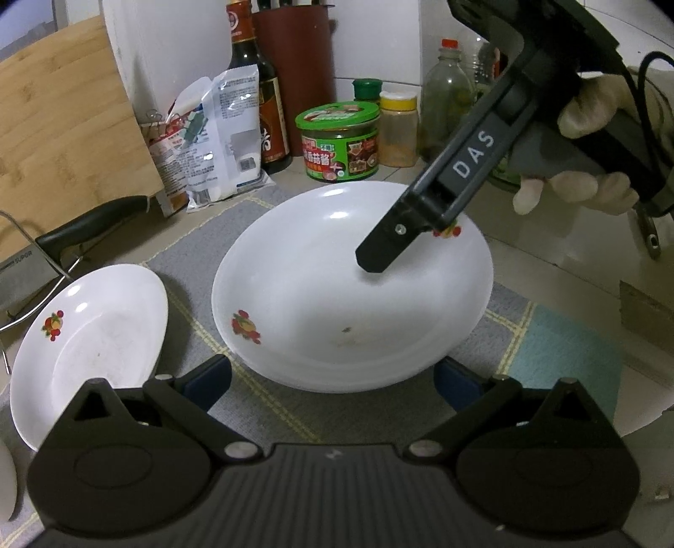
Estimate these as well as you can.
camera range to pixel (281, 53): 12.7 in.
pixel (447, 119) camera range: 13.6 in.
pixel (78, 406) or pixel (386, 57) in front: Pixel (78, 406).
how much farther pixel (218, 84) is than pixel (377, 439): 5.0 in.
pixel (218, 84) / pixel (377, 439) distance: 14.4 in.
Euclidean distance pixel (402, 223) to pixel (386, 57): 14.0 in.
